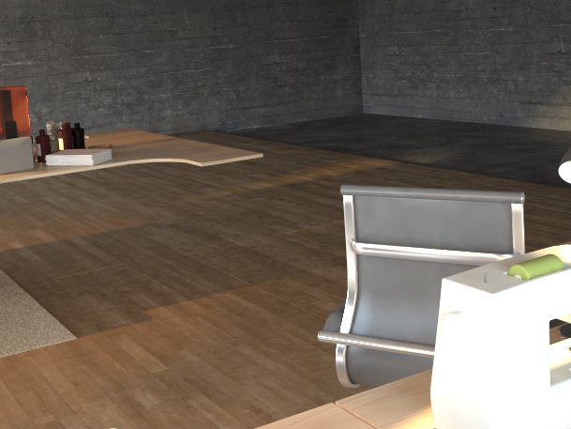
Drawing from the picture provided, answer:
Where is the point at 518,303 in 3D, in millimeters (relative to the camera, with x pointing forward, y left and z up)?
(1322, -355, -134)

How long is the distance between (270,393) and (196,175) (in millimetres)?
5080

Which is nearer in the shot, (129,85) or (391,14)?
(129,85)

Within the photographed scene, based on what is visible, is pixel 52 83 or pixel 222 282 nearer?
pixel 222 282

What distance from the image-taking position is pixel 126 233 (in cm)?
601

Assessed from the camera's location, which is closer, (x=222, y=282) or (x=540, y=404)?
(x=540, y=404)

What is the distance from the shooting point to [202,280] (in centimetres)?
481

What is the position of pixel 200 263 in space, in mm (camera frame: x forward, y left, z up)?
(5152, 528, -299)

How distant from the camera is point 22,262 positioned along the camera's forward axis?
538 cm

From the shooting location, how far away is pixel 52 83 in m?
10.6

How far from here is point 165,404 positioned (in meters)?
3.28

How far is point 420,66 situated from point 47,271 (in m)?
8.18

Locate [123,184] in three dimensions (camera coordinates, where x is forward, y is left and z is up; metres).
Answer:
(7.94, 1.57, 0.29)

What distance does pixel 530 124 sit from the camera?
10.7 meters

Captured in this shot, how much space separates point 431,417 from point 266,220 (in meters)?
4.71

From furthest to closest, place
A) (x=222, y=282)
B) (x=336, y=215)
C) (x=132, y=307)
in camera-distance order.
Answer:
(x=336, y=215) > (x=222, y=282) > (x=132, y=307)

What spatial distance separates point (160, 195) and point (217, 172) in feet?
3.69

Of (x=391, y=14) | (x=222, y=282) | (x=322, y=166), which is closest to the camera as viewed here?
(x=222, y=282)

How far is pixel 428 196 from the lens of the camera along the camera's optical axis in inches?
78.4

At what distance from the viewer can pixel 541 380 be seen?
1.38m

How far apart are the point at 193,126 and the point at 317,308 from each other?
789 cm

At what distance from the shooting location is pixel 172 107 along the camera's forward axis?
11583 millimetres

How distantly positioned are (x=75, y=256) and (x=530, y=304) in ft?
14.7
